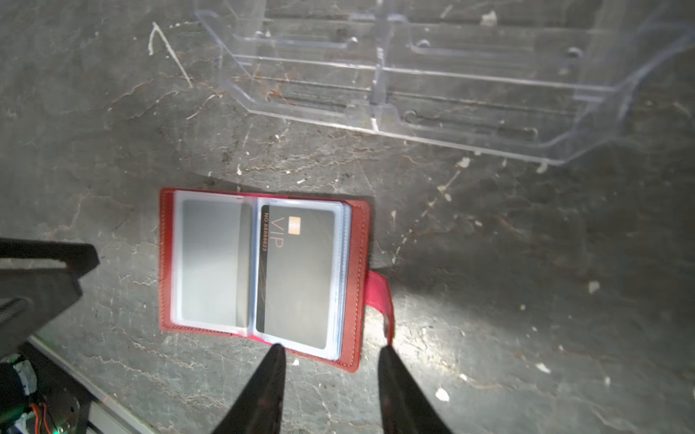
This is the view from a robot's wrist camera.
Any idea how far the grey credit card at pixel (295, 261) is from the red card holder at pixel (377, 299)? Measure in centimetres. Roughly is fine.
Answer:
Approximately 6 cm.
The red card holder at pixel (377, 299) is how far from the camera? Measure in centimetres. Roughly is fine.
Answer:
It's about 16 cm away.
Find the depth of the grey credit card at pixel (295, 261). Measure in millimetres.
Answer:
It's 166 mm away.
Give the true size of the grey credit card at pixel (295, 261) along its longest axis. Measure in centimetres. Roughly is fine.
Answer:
Probably 9 cm.
